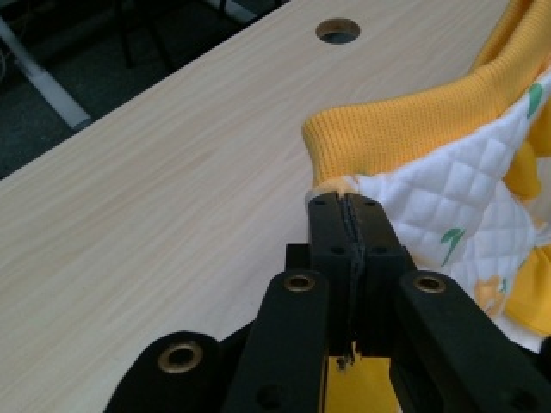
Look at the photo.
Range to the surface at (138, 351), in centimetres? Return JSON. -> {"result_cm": 24.6}
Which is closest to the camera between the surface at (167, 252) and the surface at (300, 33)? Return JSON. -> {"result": "surface at (167, 252)"}
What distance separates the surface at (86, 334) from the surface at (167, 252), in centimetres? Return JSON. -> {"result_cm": 7.3}
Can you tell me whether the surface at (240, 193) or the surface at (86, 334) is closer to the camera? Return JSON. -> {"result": "surface at (86, 334)"}
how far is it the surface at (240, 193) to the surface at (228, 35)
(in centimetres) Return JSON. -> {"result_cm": 131.9}
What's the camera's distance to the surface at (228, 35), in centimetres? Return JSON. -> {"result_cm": 144.6}
